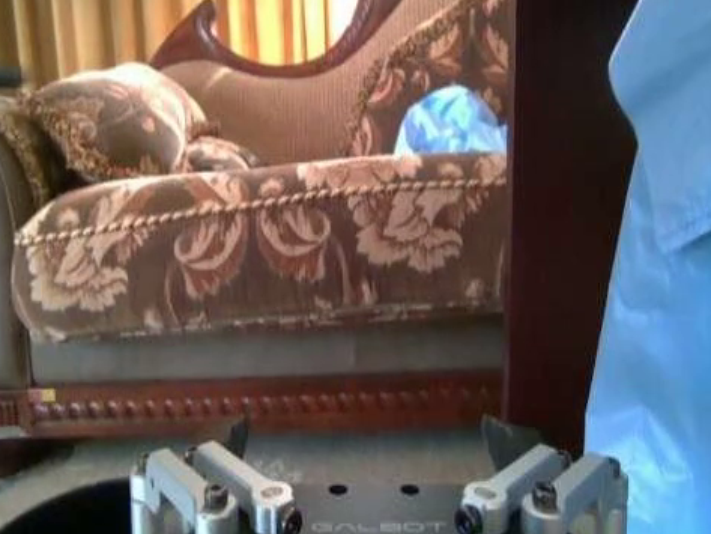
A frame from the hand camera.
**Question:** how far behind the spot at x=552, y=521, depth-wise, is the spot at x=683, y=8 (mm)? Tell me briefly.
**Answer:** Around 103 millimetres deeper.

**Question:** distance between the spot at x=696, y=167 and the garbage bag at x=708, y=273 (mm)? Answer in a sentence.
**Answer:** That's roughly 38 millimetres.

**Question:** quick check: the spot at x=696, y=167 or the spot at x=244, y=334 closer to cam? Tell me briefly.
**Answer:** The spot at x=696, y=167, by the look of it.

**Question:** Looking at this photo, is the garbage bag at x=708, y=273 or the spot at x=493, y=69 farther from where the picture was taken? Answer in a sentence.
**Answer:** My answer is the spot at x=493, y=69.

